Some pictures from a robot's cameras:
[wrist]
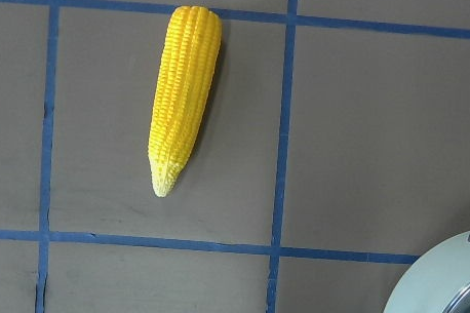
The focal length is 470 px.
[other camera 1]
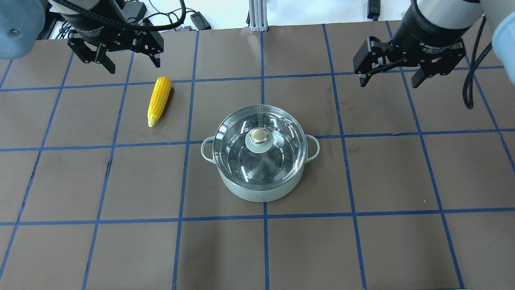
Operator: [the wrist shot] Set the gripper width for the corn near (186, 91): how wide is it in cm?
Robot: Roughly 5.0 cm.
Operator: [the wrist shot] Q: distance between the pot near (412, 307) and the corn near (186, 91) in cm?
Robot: Estimated: 28.3 cm.
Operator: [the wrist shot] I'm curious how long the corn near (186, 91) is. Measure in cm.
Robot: 18.5 cm, roughly.
